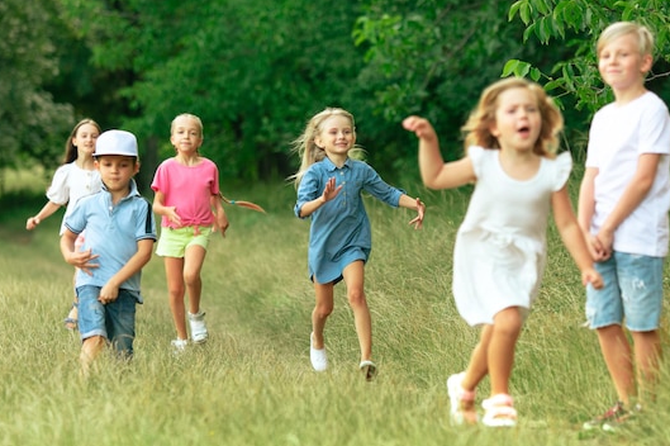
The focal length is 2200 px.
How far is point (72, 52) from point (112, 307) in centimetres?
5285

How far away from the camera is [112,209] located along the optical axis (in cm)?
1342

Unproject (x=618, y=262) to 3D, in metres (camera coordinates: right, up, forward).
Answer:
(1.36, -0.19, 10.54)

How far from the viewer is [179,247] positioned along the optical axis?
59.6 feet

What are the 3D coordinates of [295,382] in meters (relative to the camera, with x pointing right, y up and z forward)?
(-0.21, -0.84, 11.59)

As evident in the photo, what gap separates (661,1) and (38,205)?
54189 millimetres

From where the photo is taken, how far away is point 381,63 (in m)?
28.3

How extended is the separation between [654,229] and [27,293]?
11987 mm

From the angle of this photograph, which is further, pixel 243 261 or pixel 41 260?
pixel 41 260

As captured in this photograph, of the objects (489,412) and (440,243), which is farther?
(440,243)

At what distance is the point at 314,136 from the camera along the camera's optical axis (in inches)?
614

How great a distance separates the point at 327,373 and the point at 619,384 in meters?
2.57

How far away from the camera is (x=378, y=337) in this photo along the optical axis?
1654cm

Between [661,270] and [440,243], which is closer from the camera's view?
[661,270]

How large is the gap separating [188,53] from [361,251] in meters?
28.5

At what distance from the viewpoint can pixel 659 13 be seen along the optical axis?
14.2 metres

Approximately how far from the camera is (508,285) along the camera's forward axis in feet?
33.1

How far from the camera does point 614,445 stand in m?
9.93

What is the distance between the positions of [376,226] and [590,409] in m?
14.3

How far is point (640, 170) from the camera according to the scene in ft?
34.1

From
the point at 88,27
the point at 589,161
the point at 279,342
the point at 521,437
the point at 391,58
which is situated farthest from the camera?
the point at 88,27

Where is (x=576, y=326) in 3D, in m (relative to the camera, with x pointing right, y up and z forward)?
(1.43, -0.61, 12.94)

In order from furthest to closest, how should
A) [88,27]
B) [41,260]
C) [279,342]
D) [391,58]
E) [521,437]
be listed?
[88,27] > [41,260] > [391,58] > [279,342] > [521,437]
